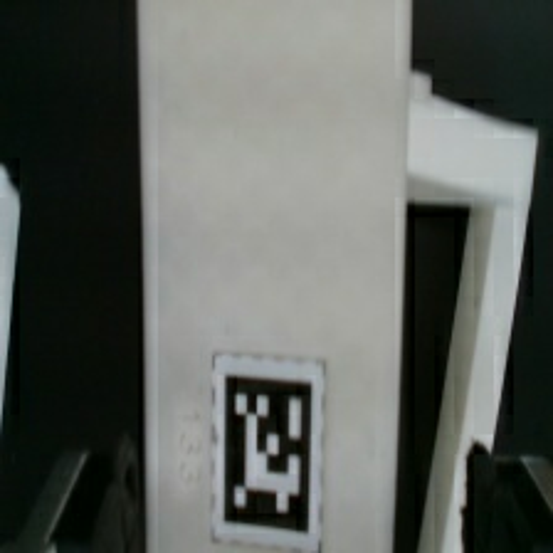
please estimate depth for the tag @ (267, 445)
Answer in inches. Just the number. 3.5
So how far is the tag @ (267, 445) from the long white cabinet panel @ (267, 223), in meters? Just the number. 0.029
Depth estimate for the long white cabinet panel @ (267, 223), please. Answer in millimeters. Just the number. 87
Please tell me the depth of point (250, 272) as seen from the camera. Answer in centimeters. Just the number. 8.7
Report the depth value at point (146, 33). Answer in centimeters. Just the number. 8.4
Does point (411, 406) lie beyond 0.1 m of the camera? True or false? true
